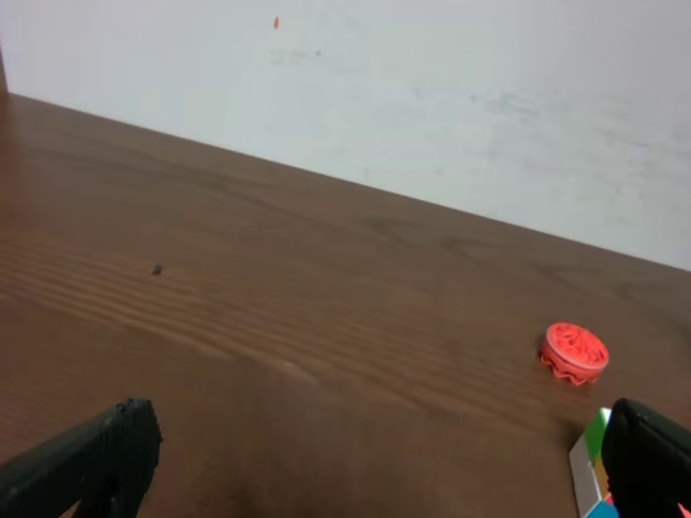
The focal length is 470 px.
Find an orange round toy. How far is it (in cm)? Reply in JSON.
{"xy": [575, 353], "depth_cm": 37.5}
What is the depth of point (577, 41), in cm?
49.5
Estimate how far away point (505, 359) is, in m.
0.386
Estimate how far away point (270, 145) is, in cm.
60.2
